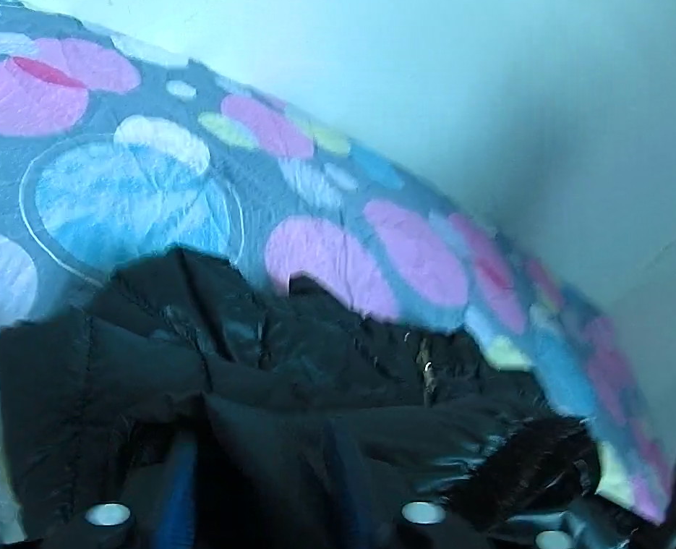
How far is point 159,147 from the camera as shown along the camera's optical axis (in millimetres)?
335

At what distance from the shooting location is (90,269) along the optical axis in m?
0.217

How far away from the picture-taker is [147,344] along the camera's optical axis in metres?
0.149

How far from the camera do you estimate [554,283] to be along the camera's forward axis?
0.848 metres

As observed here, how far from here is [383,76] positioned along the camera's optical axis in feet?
1.954

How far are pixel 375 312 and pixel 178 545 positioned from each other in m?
0.300

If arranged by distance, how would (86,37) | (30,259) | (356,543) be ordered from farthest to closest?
1. (86,37)
2. (30,259)
3. (356,543)

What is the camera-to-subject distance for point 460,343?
14.13 inches

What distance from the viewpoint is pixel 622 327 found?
99.3 centimetres

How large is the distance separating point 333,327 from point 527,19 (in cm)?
59.7

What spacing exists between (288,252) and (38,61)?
1.009 feet

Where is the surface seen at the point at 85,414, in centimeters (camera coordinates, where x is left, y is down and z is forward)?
(8.0, 4.4, 12.1)

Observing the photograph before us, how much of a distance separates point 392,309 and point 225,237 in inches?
6.15

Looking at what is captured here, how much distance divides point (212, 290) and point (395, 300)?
0.706 feet

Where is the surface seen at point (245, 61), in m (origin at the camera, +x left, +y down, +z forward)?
(0.114, -0.291, 0.545)

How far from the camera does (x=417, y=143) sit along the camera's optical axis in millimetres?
676

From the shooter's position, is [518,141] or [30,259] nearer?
[30,259]

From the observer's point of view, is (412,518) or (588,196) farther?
(588,196)

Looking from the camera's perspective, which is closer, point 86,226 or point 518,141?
point 86,226

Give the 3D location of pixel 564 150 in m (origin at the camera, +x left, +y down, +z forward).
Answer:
(-0.420, -0.233, 0.722)

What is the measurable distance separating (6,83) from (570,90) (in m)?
0.785

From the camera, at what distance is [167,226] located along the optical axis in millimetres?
280

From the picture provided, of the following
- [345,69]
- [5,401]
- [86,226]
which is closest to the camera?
[5,401]
